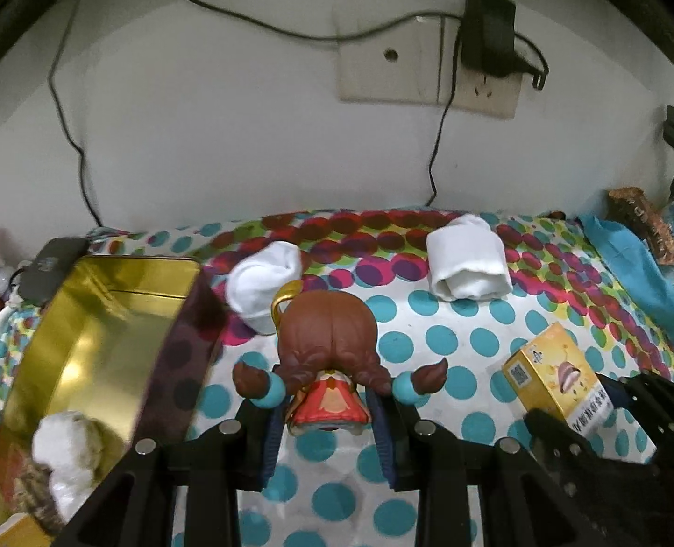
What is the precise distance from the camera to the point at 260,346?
0.188 metres

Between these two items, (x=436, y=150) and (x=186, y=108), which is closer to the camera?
(x=186, y=108)

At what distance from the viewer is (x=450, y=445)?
0.204 ft

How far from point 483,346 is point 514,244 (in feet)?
0.443

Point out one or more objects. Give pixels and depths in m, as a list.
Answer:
- gold tin (112, 328): 0.190 m
- dotted cloth (429, 342): 0.187 m

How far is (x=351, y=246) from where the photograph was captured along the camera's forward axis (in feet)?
0.829

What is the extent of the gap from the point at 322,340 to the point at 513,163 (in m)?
0.287

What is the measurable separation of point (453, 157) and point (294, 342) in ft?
0.805

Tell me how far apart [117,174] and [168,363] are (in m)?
0.238

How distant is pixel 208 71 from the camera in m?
0.177

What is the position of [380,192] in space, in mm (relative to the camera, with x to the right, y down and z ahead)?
(45, -83, 282)

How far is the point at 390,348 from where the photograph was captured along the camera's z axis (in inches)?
7.31

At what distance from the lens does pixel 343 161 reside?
0.836ft

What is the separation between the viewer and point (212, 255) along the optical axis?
9.89 inches

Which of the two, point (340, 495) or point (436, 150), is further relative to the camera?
point (436, 150)

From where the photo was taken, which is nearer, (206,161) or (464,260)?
(464,260)

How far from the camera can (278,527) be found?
108 mm

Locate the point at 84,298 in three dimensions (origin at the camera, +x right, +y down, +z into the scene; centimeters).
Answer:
(-23.3, 1.7, 18.8)
